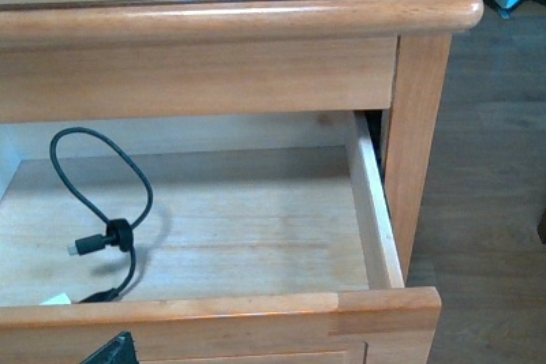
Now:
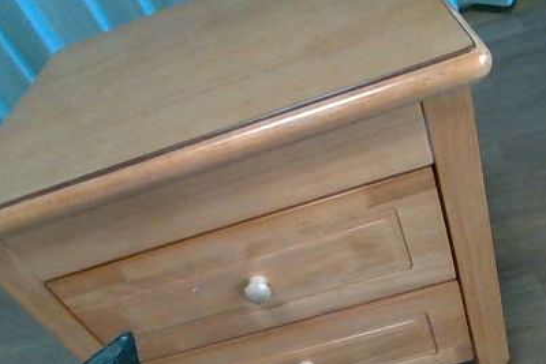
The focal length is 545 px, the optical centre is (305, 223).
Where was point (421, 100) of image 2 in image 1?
[400, 33]
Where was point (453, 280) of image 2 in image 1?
hidden
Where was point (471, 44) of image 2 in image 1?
out of view
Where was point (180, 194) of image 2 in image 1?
[106, 64]
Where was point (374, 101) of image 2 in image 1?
[355, 17]
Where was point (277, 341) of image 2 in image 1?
hidden
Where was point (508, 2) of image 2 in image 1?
hidden
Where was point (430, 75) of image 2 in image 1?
[420, 7]
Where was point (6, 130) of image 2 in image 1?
out of view
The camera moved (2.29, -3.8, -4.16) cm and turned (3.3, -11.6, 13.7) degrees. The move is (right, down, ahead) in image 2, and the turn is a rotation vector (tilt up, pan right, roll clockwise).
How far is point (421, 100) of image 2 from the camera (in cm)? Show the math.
Match in image 1: (400, 33)
Lens distortion: small
Without the rotation = (400, 33) rotated by (-3.3, 11.6, -13.7) degrees = (468, 28)
Parallax in y = 28 − 100 = -72 px
Pixels from centre = 28 − 223 = -195 px
Depth = (focal length × move down − pixels from centre × move ahead) ÷ parallax = (545 × (-3.8) − (-195) × (-4.16)) ÷ (-72) = (-2071 − 811.2) ÷ (-72) = -2882.2 ÷ (-72) = 40.0 cm
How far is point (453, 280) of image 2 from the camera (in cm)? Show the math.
Match in image 1: hidden, so can't triangulate
Depth ≈ 53.8 cm
